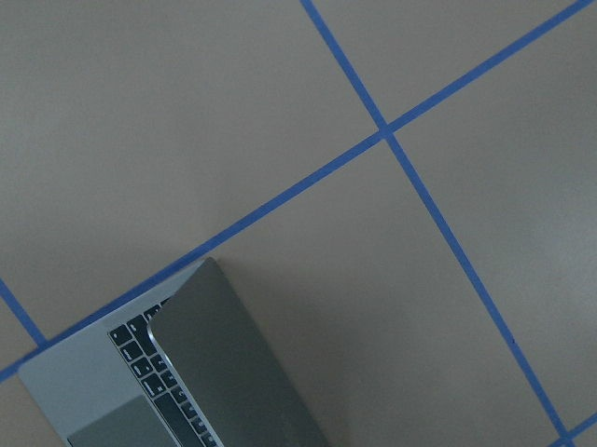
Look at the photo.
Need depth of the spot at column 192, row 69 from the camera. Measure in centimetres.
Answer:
about 41.9 centimetres
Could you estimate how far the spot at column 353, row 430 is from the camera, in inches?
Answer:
about 18.2 inches
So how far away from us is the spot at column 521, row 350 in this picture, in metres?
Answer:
about 0.472 metres
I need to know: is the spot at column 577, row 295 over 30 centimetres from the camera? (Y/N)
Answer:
Y
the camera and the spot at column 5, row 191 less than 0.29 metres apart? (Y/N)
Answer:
N
